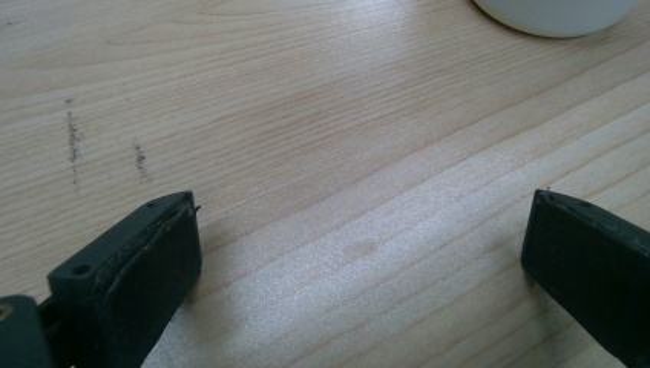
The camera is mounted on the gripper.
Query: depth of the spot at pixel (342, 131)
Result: 12.5 cm.
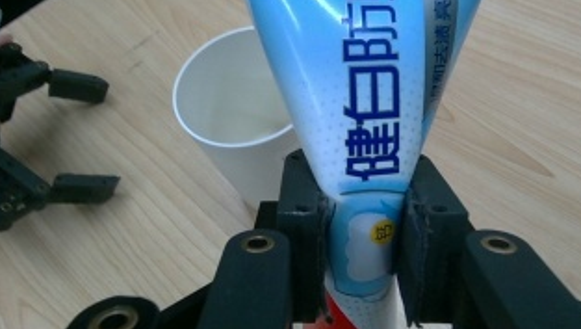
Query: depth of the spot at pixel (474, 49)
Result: 29.9 cm.
